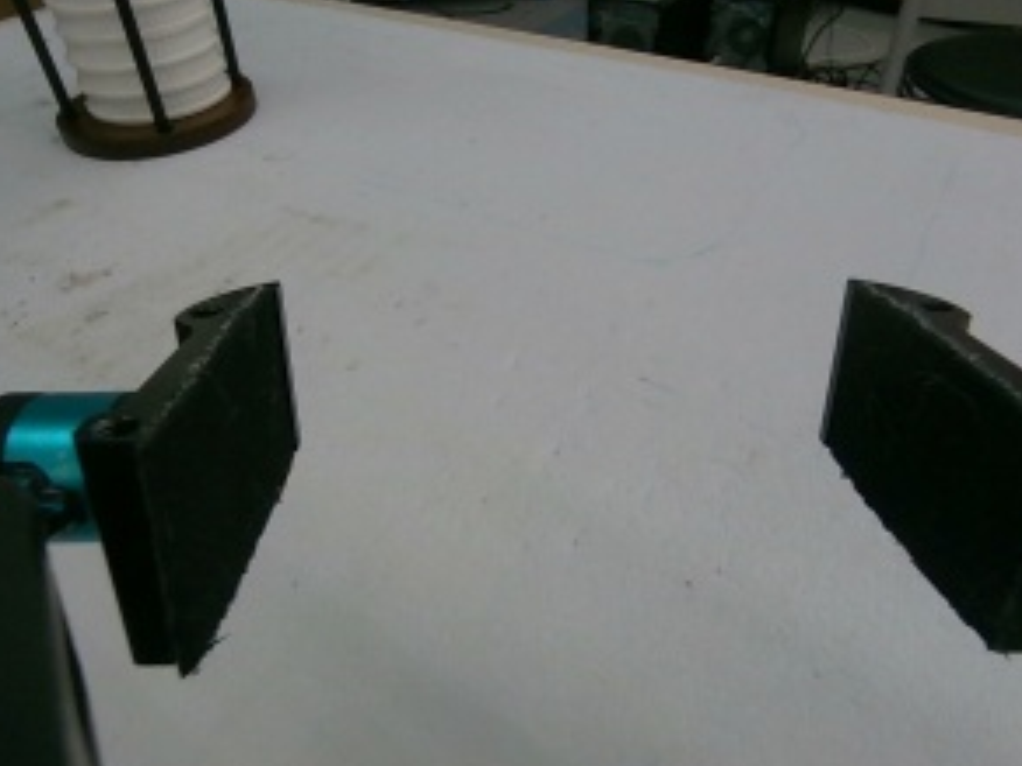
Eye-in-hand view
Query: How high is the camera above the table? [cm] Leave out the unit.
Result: 17.0
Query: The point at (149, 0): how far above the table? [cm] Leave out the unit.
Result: 7.0
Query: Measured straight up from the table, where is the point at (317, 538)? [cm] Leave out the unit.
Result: 0.0
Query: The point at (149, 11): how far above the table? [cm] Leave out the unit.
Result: 6.4
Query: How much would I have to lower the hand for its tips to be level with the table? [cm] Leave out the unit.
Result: 9.1
